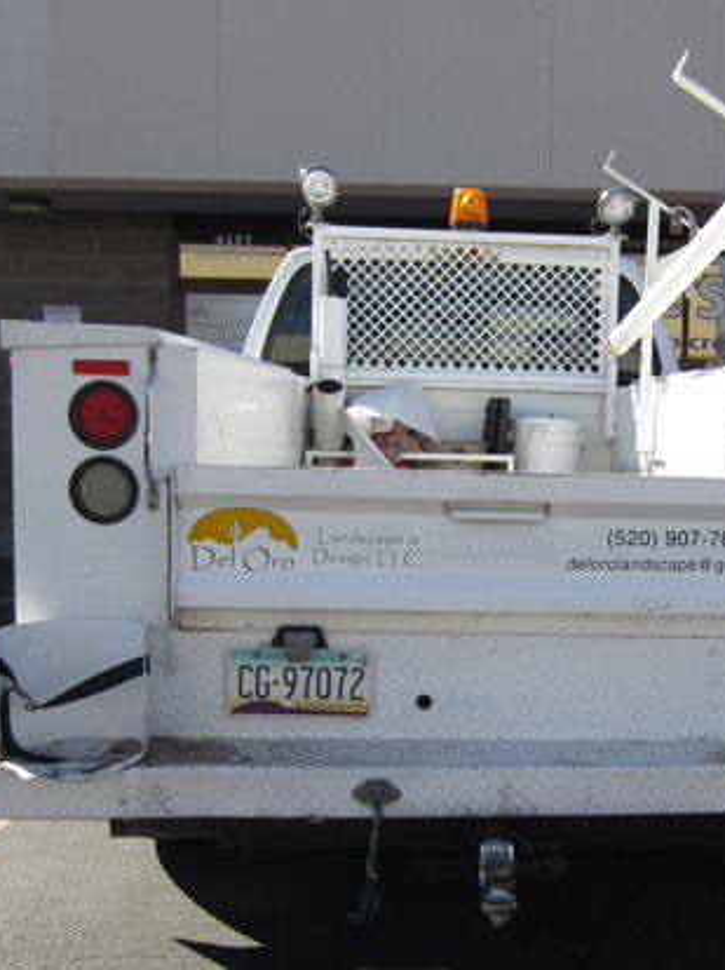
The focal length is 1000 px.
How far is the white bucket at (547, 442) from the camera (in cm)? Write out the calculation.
Opposite edges: (512, 444), (581, 444)
Actual span ≈ 30.2 cm
Span in pixels = 581 - 512 = 69 px
Distance from the camera = focal length · actual span / span in pixels = 1000 · 30.2 / 69 = 437.7 cm
